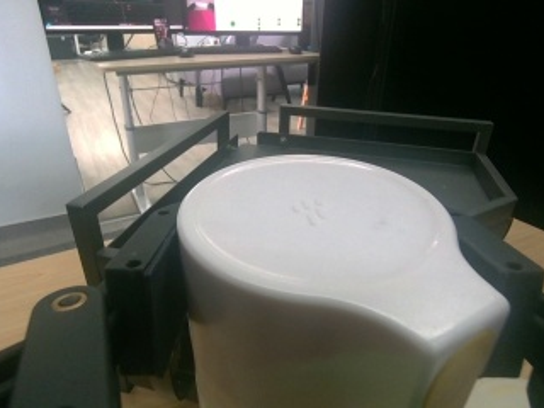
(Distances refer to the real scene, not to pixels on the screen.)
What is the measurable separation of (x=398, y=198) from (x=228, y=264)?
0.04m

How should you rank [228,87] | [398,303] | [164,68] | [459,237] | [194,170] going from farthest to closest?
[228,87] → [164,68] → [194,170] → [459,237] → [398,303]

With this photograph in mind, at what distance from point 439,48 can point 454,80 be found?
0.13 meters

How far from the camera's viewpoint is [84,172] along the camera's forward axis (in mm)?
2373

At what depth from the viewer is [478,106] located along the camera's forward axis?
1229mm

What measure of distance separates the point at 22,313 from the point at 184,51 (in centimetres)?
156.7

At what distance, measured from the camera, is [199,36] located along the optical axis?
1983 mm

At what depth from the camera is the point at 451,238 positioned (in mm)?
74

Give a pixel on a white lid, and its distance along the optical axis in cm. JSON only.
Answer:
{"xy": [322, 230], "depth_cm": 7.4}

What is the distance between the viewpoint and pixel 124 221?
71.63 inches

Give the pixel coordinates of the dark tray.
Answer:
(390, 141)

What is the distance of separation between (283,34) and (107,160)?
1.46 m

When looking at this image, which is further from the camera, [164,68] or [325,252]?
[164,68]

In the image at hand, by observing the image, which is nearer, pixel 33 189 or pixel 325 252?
pixel 325 252

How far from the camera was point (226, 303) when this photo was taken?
2.56 inches

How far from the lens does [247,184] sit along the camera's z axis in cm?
8.9

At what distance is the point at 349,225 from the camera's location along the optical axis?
7.6cm

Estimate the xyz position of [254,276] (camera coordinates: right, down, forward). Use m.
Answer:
(-0.003, 0.012, 0.062)

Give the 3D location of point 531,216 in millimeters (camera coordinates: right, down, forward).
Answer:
(818, 40, 1154)
